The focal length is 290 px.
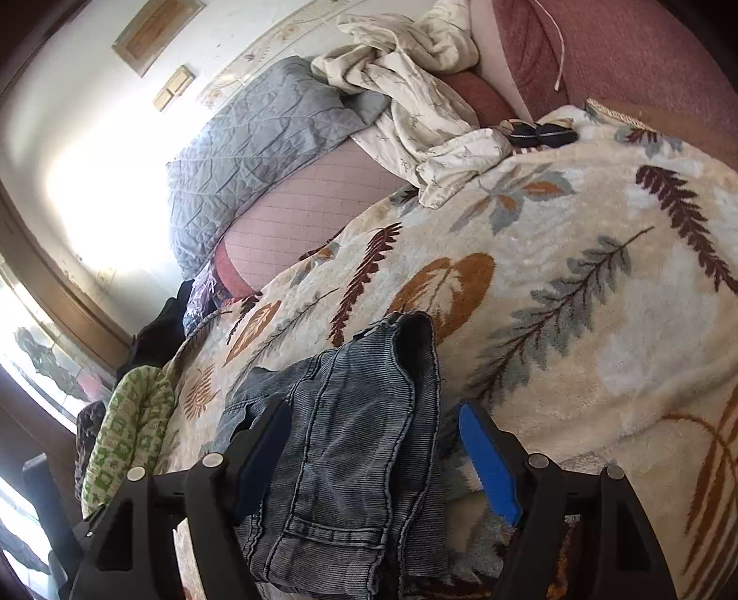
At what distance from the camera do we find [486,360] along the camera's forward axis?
0.638ft

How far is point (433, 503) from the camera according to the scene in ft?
0.408

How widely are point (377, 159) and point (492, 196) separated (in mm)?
263

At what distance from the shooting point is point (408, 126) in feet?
1.500

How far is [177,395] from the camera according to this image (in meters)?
0.578

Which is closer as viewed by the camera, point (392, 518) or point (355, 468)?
point (392, 518)

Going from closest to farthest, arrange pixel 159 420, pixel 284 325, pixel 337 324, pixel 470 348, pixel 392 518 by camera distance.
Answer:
pixel 392 518, pixel 470 348, pixel 337 324, pixel 284 325, pixel 159 420

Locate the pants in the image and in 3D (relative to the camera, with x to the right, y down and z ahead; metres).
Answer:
[348, 444], at (-0.013, 0.088, 0.161)

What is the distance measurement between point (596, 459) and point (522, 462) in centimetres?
8.4

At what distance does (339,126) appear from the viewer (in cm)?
47.7

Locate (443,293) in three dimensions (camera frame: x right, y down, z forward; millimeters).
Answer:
(73, -7, 275)

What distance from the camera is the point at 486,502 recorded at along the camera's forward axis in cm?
12.2

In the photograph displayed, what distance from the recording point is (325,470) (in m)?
0.151

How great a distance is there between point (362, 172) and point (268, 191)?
220 millimetres

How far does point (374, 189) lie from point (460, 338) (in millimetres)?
409

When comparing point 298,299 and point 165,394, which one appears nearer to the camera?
point 298,299

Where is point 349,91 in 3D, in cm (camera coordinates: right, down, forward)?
(-4.1, -43.6, 48.5)

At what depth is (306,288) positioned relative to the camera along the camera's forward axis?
0.501 meters
